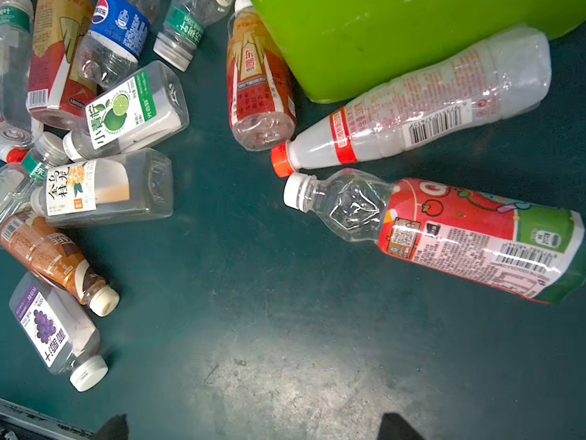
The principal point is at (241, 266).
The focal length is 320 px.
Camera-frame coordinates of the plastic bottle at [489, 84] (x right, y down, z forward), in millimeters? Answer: (163, -106, 215)
